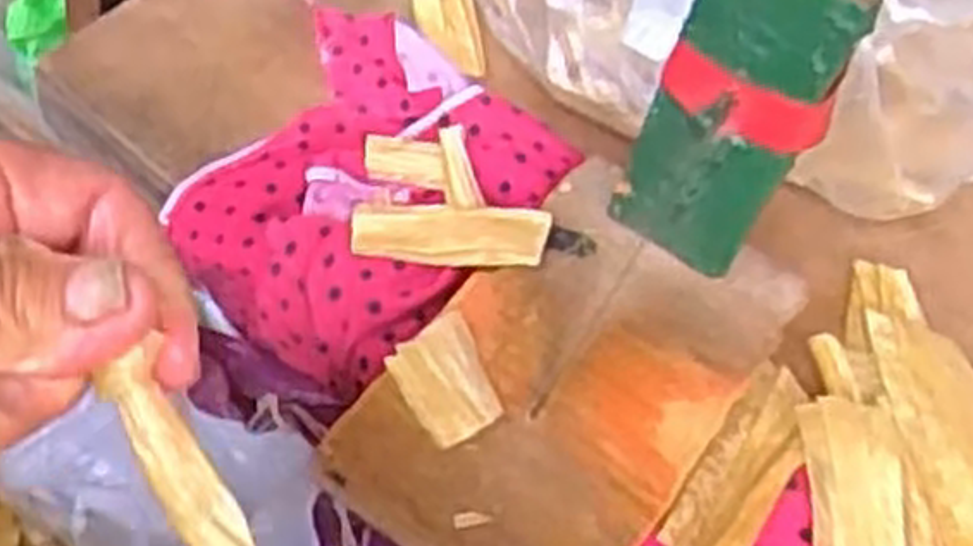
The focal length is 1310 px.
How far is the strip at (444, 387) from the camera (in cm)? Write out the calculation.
Endpoints: (421, 332), (480, 432)
Actual span ≈ 3.1 cm
Span in pixels = sqrt((480 - 421)^2 + (432 - 332)^2) = 116 px
Depth = focal length * actual span / span in pixels = 1310 * 3.1 / 116 = 35.0 cm
